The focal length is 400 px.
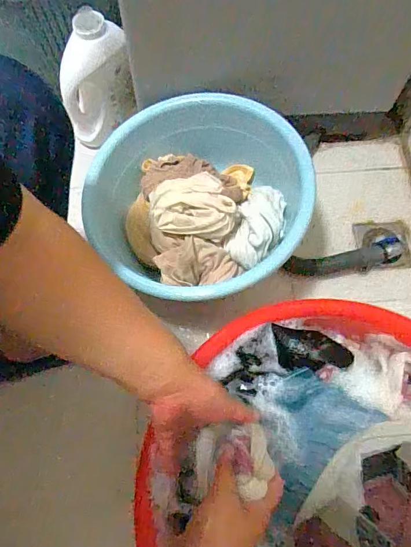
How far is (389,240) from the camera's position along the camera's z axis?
0.771 meters

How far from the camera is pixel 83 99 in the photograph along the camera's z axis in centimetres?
83.7

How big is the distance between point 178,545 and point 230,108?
2.186ft

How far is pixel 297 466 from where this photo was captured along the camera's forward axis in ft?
1.623

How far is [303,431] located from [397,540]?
0.145 m

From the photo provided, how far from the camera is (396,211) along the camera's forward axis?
0.827 metres

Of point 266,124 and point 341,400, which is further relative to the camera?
point 266,124

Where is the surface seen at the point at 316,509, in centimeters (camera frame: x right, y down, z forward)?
(13.0, 27.7, 46.7)

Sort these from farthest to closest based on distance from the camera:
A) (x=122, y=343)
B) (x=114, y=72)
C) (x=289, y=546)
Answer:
1. (x=114, y=72)
2. (x=289, y=546)
3. (x=122, y=343)

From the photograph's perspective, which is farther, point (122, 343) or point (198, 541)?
point (198, 541)

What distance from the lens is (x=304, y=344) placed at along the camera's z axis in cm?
55.0

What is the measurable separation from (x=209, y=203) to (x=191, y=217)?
3.7 cm

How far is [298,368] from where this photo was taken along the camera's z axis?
54.8 centimetres

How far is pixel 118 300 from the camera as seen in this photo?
372 mm

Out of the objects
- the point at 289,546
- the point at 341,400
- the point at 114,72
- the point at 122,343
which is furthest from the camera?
the point at 114,72

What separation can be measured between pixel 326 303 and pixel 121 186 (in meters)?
0.426

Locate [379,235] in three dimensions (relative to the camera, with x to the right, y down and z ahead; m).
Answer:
(0.351, -0.077, 0.802)

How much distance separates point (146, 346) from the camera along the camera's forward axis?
383mm

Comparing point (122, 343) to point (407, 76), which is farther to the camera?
point (407, 76)

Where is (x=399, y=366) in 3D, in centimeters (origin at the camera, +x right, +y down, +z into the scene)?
(27.6, 13.2, 56.5)

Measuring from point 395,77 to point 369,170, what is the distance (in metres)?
0.185

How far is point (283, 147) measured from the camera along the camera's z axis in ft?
2.350

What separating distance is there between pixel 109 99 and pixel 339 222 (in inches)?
21.39
